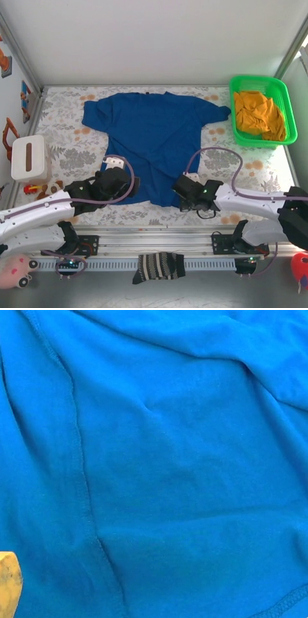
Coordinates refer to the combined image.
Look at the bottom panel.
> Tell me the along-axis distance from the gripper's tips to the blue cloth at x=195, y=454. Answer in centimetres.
~13.4 cm
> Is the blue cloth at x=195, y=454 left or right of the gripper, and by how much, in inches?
0.6 in right
